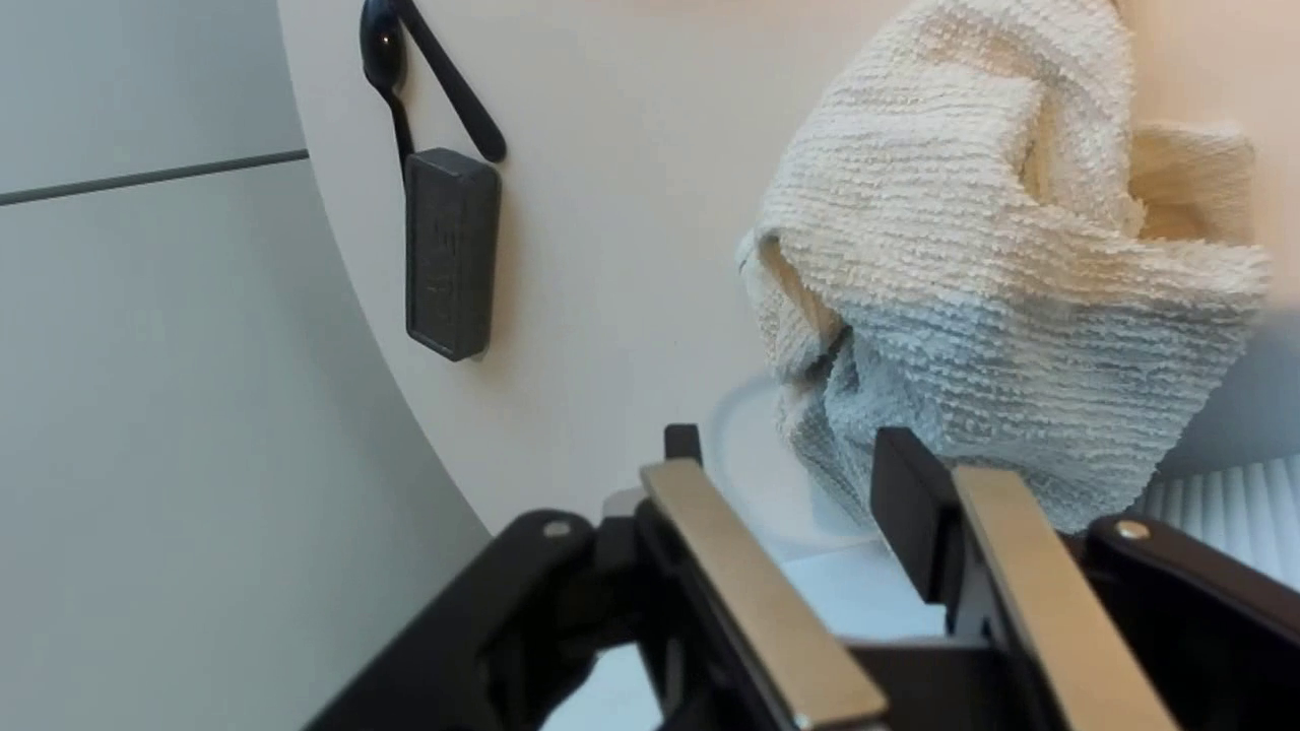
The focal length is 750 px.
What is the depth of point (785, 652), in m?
0.08
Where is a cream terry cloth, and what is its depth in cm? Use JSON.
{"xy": [974, 254], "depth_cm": 22.5}
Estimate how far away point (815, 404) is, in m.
0.32
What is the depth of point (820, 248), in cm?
25.6
